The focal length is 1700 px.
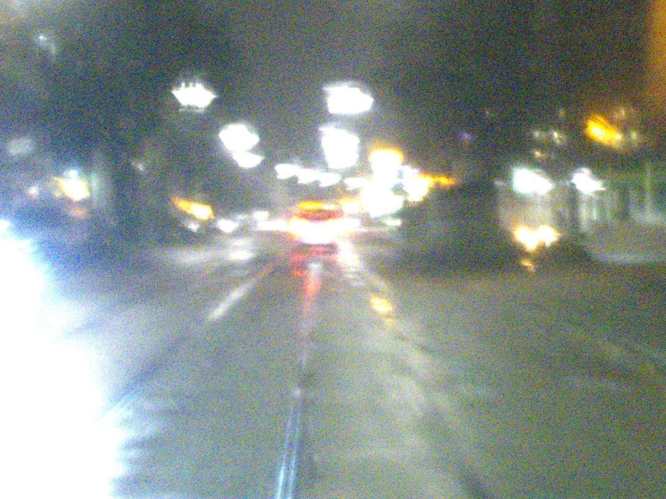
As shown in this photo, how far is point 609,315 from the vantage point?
991 inches

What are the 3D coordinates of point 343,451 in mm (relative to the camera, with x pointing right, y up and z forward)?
(69, -1294, 10958)

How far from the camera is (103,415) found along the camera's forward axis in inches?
496

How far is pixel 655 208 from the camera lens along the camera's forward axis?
4737cm

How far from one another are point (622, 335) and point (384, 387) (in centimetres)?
746

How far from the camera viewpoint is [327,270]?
245 ft

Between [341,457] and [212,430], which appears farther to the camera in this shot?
[212,430]

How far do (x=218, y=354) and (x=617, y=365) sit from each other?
437 cm

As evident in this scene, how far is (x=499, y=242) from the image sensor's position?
62.3 metres

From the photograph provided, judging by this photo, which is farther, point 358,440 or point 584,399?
point 584,399

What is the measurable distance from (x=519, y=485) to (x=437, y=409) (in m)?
3.18

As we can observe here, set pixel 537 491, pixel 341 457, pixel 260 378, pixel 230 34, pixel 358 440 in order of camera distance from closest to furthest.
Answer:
pixel 537 491, pixel 341 457, pixel 358 440, pixel 260 378, pixel 230 34

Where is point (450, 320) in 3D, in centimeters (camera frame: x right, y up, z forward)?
(165, -100, 2394)

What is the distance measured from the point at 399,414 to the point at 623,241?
35.8 m

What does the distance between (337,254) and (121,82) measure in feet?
40.3

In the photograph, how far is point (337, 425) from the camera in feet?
39.2

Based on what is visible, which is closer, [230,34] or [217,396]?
[217,396]

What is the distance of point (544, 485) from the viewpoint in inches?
379

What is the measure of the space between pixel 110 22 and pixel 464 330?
49.4 m

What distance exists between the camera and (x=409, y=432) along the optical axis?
11.7 m

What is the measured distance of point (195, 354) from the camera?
717 inches

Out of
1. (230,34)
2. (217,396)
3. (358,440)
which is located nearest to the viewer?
(358,440)

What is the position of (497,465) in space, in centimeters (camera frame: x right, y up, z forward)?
(101, -132, 1051)
